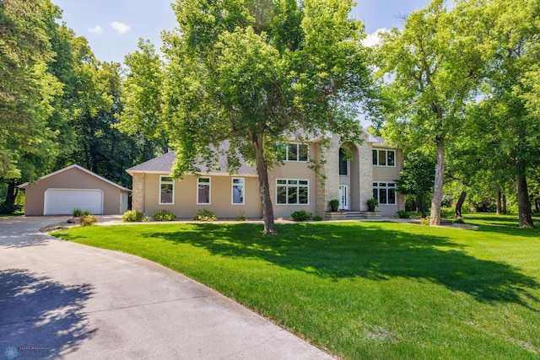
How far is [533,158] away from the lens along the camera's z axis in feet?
59.4

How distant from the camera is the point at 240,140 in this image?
666 inches

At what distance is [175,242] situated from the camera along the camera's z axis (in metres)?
11.7

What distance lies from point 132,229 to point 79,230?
2.48 meters

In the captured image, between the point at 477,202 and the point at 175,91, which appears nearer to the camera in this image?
the point at 175,91

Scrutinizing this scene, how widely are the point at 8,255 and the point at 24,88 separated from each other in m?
6.24

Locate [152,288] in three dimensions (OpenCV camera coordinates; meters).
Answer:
(-2.34, 2.17, 6.08)

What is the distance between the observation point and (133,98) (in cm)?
1388

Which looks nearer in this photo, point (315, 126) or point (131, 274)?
point (131, 274)

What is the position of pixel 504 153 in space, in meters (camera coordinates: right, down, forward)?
(14.55, -1.68, 19.00)

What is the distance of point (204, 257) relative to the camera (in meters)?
8.91

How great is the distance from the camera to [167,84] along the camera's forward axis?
12617 millimetres

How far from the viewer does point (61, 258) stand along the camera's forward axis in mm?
8938

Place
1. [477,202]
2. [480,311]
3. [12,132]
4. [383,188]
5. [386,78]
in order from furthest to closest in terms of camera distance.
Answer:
1. [477,202]
2. [383,188]
3. [386,78]
4. [12,132]
5. [480,311]

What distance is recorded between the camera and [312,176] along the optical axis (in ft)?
79.3

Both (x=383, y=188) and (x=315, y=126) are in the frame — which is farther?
(x=383, y=188)

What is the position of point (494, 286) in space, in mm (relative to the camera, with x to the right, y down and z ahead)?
(5132, 2426, 6977)

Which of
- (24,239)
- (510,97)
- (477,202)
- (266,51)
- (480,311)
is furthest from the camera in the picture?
(477,202)

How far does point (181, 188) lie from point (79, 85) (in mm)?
16544

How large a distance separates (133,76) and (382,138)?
813 inches

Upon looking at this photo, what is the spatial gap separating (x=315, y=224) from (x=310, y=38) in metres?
10.5

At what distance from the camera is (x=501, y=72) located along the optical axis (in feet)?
62.5

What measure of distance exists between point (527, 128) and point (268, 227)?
14.7 metres
